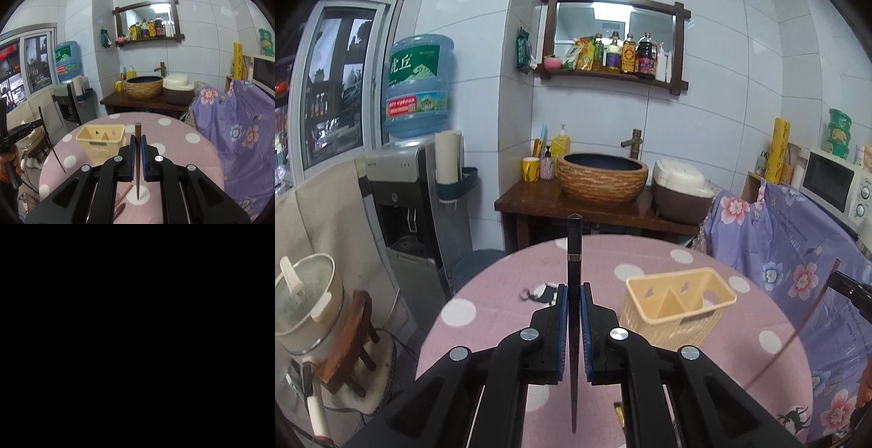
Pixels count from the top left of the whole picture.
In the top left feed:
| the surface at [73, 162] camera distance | 14.0 in |
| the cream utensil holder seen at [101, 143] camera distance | 10.2 in |
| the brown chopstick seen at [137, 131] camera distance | 4.8 in |
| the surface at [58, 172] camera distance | 11.6 in |
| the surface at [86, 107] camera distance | 39.9 in |
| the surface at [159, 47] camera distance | 38.1 in |
